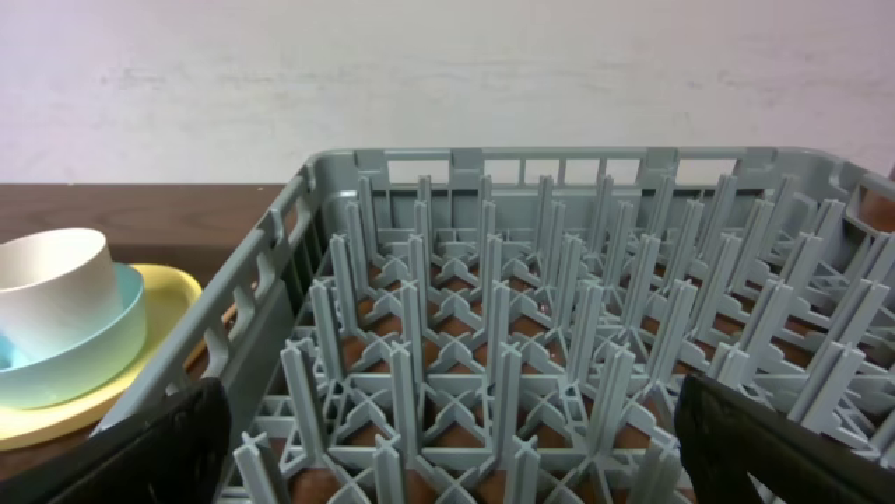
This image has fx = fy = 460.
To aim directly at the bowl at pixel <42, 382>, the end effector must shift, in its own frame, down.
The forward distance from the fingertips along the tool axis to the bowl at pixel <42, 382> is 14.5 cm.
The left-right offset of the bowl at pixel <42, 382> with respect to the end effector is 24.9 cm left.
